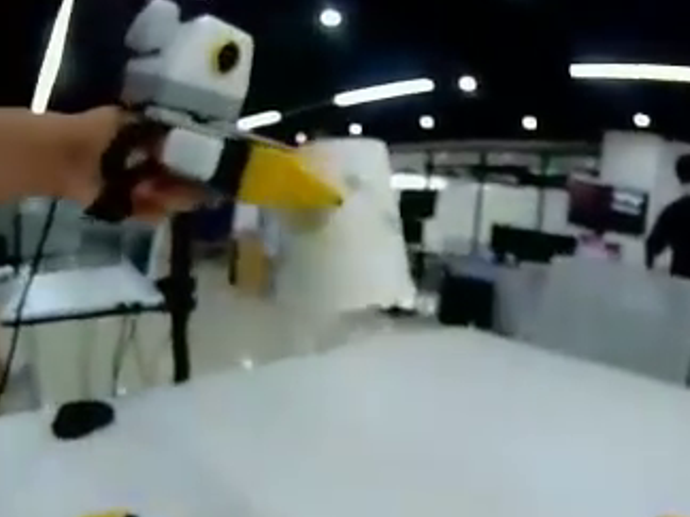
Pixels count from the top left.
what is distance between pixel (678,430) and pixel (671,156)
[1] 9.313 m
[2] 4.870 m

2

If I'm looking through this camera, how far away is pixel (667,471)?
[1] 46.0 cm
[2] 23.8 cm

1

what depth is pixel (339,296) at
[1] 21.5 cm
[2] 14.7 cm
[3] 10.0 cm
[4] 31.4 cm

1

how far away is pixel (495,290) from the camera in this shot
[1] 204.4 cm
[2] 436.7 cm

2

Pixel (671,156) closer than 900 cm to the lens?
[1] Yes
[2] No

1

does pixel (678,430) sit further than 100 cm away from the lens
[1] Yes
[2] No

2

